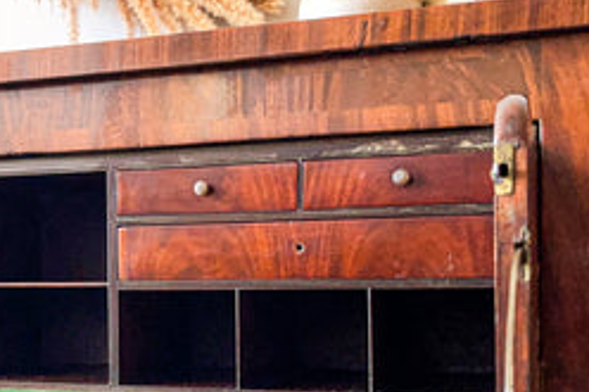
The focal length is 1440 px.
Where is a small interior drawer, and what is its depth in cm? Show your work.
Pixel: (309, 250)
Edges: (119, 255), (490, 245)
Size in pixels = √((490 - 119)² + (255 - 245)²) = 371 px
True size ≈ 40.0 cm
Distance from the camera = focal length · true size / size in pixels = 1440 · 40.0 / 371 = 155.3 cm
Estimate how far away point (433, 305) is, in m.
1.777
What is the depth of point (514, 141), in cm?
120.9
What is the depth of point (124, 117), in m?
1.600
